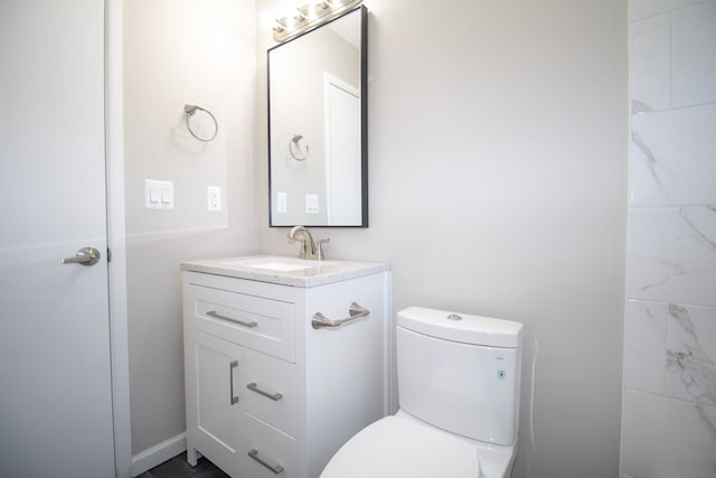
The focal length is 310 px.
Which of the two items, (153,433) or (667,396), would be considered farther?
(153,433)

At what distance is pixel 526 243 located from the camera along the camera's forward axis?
105 cm

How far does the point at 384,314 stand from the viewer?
1344 millimetres

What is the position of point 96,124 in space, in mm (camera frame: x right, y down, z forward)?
(-1055, -461, 1251)

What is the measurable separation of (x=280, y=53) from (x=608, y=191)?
1.66 m

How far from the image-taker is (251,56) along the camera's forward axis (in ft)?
5.95

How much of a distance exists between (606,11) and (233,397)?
177 centimetres

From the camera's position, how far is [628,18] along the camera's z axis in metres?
0.86

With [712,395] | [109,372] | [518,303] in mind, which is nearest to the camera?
[712,395]

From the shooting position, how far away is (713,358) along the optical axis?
0.76m

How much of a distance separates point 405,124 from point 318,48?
2.16 feet

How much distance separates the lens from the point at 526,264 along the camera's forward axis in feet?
3.47

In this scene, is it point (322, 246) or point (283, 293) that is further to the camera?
point (322, 246)

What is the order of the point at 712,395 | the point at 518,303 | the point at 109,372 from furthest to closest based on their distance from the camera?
the point at 109,372 → the point at 518,303 → the point at 712,395

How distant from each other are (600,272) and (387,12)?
1.31 metres

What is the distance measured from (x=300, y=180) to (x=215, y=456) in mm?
1298

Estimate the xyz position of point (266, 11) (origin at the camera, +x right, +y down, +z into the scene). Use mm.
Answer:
(-521, -1298, 1771)

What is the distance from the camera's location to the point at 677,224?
0.79 metres

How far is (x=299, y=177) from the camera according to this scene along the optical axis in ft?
5.47

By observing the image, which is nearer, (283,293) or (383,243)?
(283,293)

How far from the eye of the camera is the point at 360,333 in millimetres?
1205

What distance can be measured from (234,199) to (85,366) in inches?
38.4

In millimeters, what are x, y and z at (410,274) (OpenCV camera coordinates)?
(221, 152, 1313)
